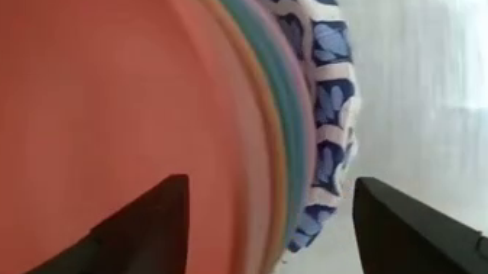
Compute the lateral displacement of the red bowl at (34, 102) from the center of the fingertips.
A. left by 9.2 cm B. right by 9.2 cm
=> A. left by 9.2 cm
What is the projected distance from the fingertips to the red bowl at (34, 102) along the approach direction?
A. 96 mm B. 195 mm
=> A. 96 mm
